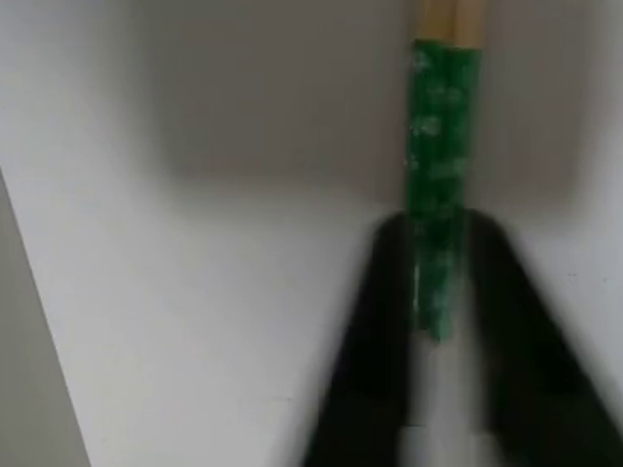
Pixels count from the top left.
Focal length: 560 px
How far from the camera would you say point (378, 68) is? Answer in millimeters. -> 133
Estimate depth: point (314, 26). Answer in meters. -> 0.129
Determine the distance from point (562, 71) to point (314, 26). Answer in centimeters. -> 6.0
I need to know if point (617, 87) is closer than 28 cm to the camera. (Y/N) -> Y
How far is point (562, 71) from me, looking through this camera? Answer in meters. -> 0.126
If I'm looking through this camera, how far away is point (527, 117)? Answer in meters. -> 0.130
